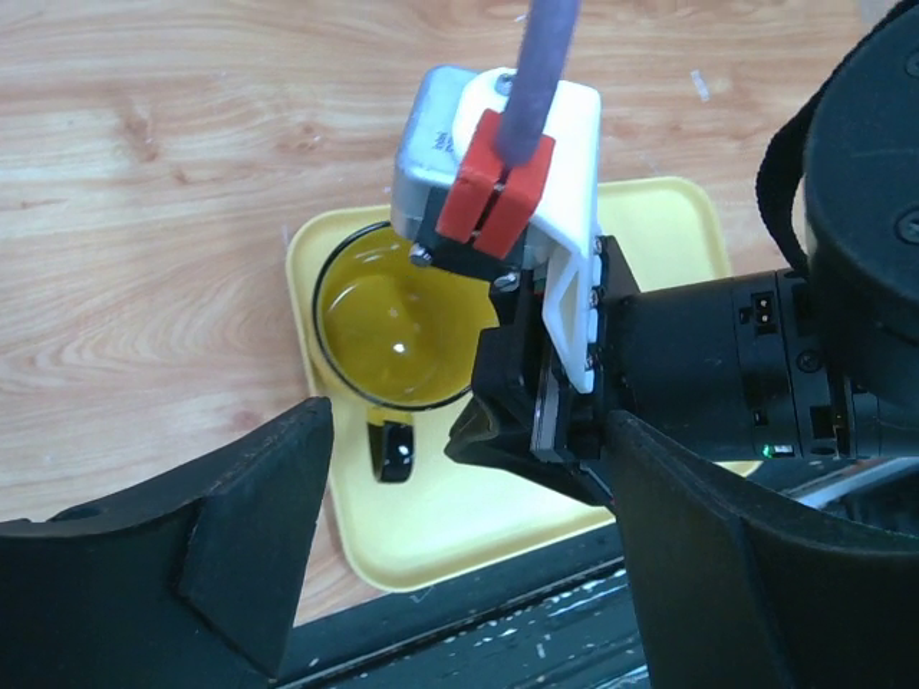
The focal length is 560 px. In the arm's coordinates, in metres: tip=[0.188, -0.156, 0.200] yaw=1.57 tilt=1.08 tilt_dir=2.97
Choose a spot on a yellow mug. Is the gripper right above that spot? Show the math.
Yellow mug: pixel (394, 329)
Going straight down, the gripper lands at: (389, 431)
Error right in the picture ~ 0.010 m
Error up in the picture ~ 0.061 m
Picture right, in the arm's axes = (cos(yaw), sin(yaw)) = (cos(1.57), sin(1.57)) = (0.001, 1.000)
Picture up, in the arm's axes = (-sin(yaw), cos(yaw)) = (-1.000, 0.001)
Move = error right * picture right + error up * picture up = 0.010 * (0.001, 1.000) + 0.061 * (-1.000, 0.001) = (-0.061, 0.010) m
New position = tip + move = (0.188, -0.156) + (-0.061, 0.010) = (0.127, -0.146) m
Length of the move = sqrt((-0.061)**2 + 0.010**2) = 0.062 m
Lined up (within 0.02 m)? 0.062 >= 0.02, so no
